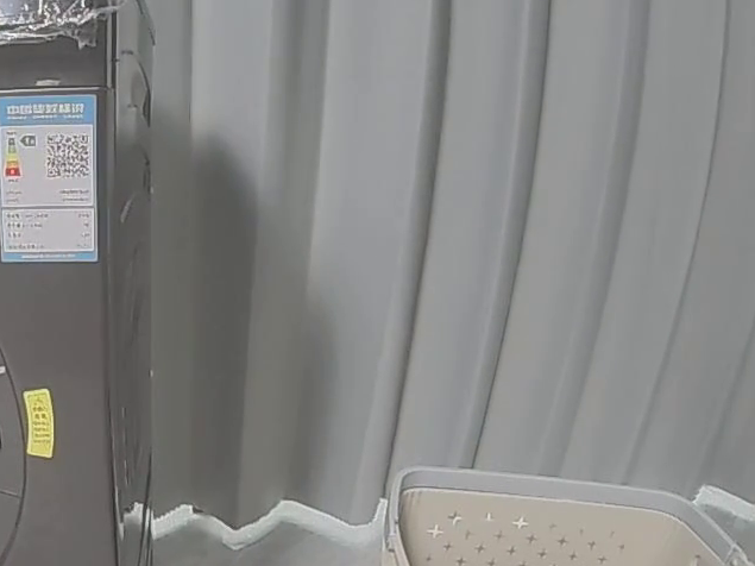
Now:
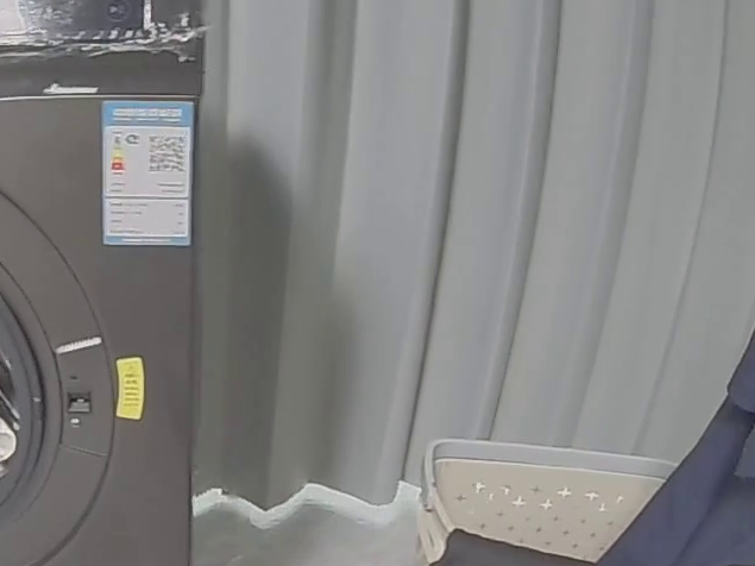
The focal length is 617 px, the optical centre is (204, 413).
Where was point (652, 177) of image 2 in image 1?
[649, 177]
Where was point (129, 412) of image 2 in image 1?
[39, 449]
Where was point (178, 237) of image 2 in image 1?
[84, 251]
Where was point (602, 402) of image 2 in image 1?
[596, 416]
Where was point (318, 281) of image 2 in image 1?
[289, 290]
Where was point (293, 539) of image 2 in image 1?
[264, 562]
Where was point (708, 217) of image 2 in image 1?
[709, 219]
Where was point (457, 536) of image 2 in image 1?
out of view
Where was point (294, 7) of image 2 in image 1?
out of view
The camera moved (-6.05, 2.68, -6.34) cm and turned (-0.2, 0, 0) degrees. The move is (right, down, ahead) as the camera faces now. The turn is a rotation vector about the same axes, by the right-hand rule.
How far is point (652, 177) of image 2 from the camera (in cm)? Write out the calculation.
In image 1: (649, 177)
Lens distortion: too large to triangulate
Depth ≈ 100.4 cm
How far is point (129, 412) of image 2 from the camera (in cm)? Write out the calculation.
In image 1: (39, 449)
Lens distortion: small
Without the rotation = (39, 449) rotated by (0.2, 0, 0) degrees = (39, 447)
Disparity in x = 39 − 129 = -90 px
Pixels from centre = 39 − 204 = -165 px
Depth = (focal length × move right − pixels from centre × move ahead) ÷ disparity = (617 × (-6.05) − (-165) × (-6.34)) ÷ (-90) = (-3732.85 − 1046.1) ÷ (-90) = -4778.95 ÷ (-90) = 53.1 cm
